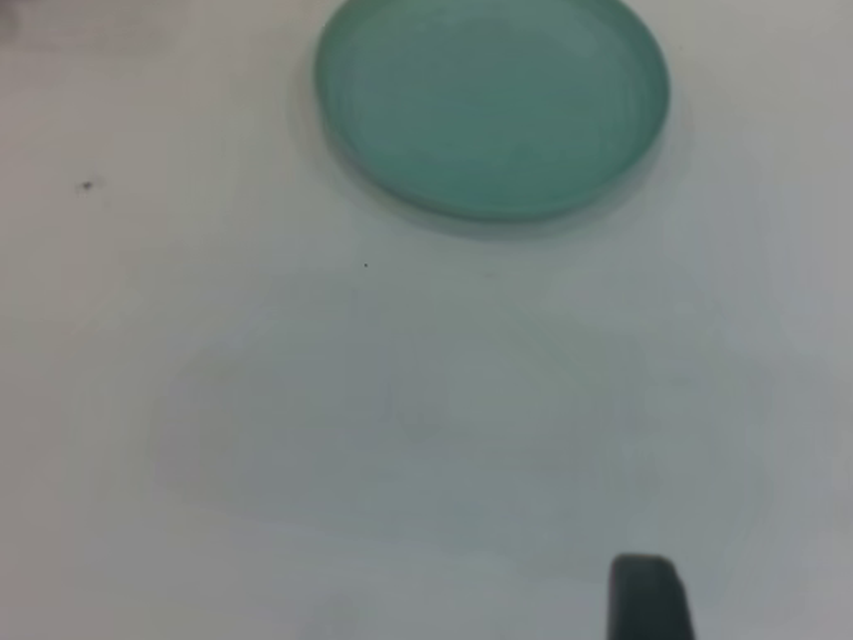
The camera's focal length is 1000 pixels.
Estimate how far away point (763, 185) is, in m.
0.57
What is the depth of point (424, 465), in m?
0.47
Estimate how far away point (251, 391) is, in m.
0.48
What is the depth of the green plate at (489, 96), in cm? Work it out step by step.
Actual size ≈ 20.1 cm
Edges: (319, 96), (669, 96)
Size in pixels = 669 - 319 = 350 px
Depth = focal length · actual size / size in pixels = 1000 · 20.1 / 350 = 57.4 cm
